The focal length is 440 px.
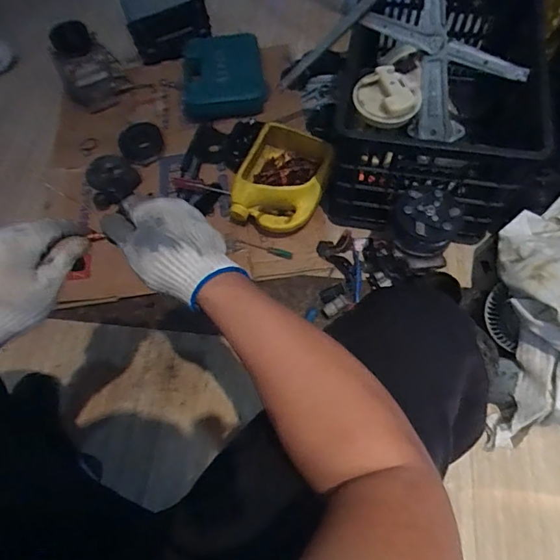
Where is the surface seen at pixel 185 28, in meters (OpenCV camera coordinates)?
(-0.221, -0.588, 1.034)

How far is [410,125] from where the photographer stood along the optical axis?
0.901 meters

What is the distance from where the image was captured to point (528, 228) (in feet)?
2.799

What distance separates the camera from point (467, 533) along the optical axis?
73.0 cm

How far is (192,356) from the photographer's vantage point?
86.3cm

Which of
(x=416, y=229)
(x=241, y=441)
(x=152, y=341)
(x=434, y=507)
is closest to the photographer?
(x=434, y=507)

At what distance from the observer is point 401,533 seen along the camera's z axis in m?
0.249

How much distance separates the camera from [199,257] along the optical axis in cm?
38.1

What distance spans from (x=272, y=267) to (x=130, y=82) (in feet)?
1.883

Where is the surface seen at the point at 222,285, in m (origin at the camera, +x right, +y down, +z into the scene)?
(-0.047, 0.005, 0.366)

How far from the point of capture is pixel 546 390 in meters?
0.700

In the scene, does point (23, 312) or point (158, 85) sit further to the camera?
point (158, 85)

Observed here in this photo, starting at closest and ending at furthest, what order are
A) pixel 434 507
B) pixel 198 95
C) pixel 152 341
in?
1. pixel 434 507
2. pixel 152 341
3. pixel 198 95

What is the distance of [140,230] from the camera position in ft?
1.256

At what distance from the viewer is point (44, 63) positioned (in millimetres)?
1010

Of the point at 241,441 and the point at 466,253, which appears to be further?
the point at 466,253

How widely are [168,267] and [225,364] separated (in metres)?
0.496

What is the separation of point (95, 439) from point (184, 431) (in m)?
0.155

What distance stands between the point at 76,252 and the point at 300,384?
244mm

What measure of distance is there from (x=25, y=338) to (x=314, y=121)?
0.790 metres

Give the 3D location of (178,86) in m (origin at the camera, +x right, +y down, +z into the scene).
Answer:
(-0.248, -0.472, 1.079)

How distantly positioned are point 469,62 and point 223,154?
52.3 cm

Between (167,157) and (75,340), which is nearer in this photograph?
(75,340)
